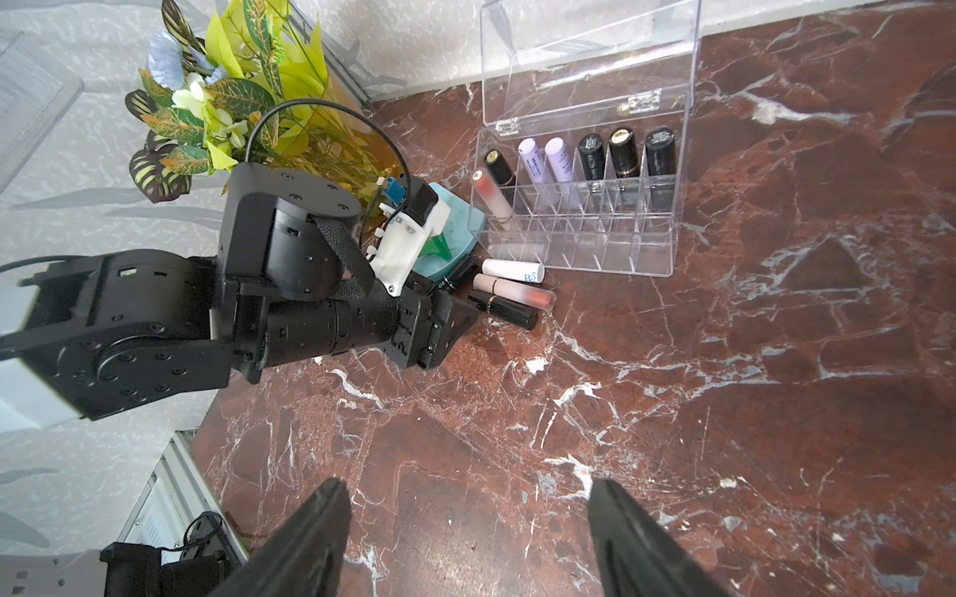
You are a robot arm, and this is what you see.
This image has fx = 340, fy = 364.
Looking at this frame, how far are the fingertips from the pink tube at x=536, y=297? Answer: Approx. 25.3 cm.
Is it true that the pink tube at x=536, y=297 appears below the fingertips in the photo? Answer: No.
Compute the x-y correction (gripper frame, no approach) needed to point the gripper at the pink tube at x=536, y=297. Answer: 6.6 cm right, 5.8 cm down.
